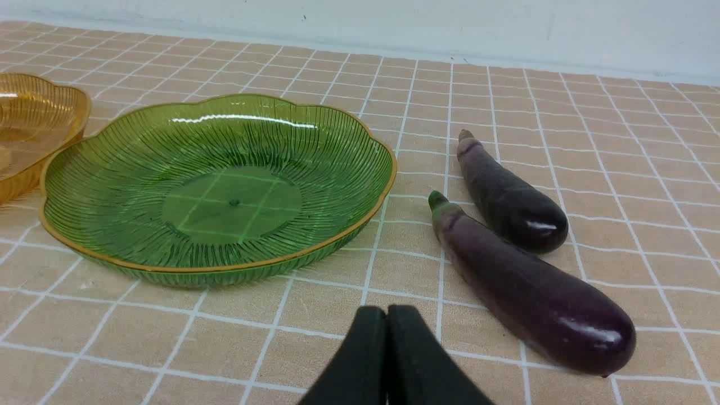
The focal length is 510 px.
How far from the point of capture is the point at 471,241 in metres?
0.336

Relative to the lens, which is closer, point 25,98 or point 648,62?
point 25,98

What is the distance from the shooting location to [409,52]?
746mm

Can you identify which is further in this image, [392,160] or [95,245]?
[392,160]

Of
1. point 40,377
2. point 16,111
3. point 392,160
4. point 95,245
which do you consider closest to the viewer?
point 40,377

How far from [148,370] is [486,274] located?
202 mm

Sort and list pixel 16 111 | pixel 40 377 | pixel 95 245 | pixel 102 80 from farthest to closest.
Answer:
pixel 102 80, pixel 16 111, pixel 95 245, pixel 40 377

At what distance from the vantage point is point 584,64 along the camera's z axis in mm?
725

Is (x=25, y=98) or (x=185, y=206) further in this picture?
(x=25, y=98)

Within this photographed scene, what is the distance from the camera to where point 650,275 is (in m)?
0.366

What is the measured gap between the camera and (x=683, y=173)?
1.613ft

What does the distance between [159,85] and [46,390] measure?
425 mm

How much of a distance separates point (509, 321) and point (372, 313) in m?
0.211

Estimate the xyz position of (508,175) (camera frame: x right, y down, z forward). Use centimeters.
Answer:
(10.9, -2.9, 40.5)

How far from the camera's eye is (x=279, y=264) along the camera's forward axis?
30.7 centimetres

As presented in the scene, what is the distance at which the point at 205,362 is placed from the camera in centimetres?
28.4

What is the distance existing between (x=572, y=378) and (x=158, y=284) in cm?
25.8

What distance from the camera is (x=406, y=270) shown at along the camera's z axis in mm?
353

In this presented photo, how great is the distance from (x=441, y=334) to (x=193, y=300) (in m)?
0.156

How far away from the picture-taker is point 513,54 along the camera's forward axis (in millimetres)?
732

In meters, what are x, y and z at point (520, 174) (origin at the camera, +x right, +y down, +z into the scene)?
(0.139, -0.035, 0.476)

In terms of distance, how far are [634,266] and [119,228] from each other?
14.81 inches

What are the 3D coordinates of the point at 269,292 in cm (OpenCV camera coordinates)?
(-6.6, 5.2, 33.0)
